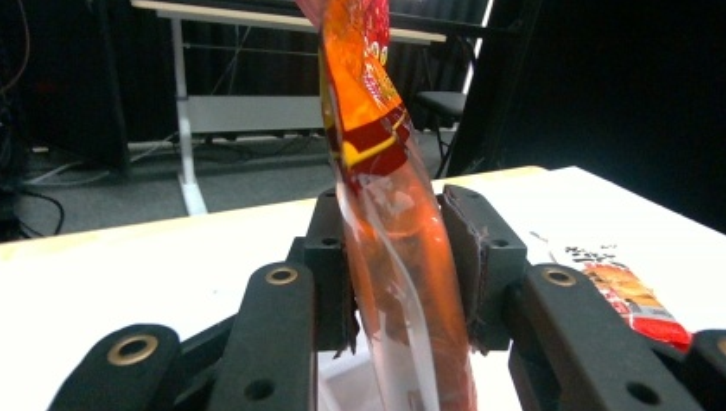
What distance is there between the point at 379,246 and the point at 261,163 in m?
1.97 m
How far away from the viewer does the point at 196,31 sit in m?
1.52 m
What is the depth value of the point at 106,173 in m?
1.62 m
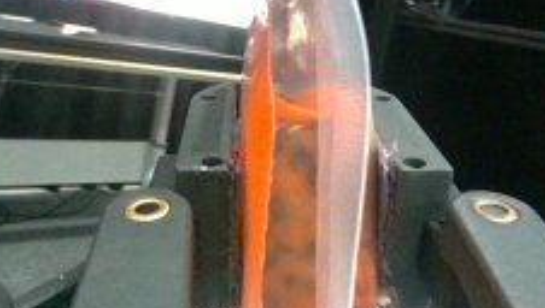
What distance is there between the point at 15,200 and the point at 191,8 in m?
1.04 m
How far away from the viewer does the point at 165,109 sit in m?
1.79 m
What is the depth value of the point at 510,253 in m?
0.07 m
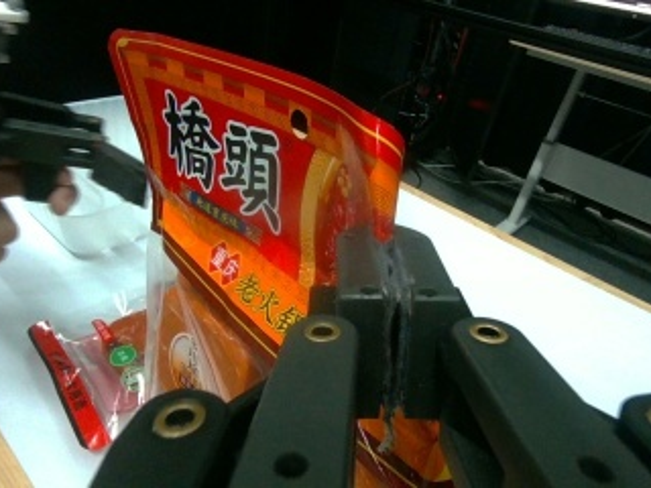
What distance is there between the point at 499,59 and the point at 511,247 in m?
1.69 m
How far away from the viewer does the point at 511,247 sit in m?
0.54 m
What is the depth value of the point at 265,224 in m?
0.14 m
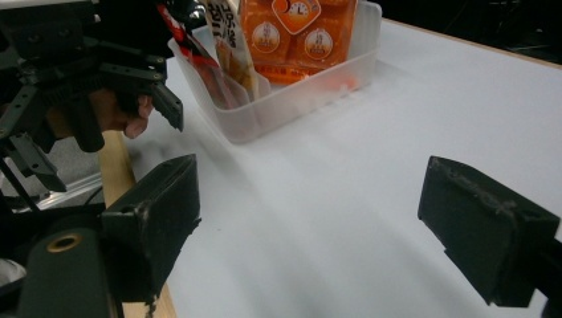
What distance is there between the point at 40,70 and the point at 325,47 in m?
0.30 m
How far away from the viewer does the point at 325,47 sit in m?
0.37 m
What is the depth value of the point at 90,65 in m?
0.22 m
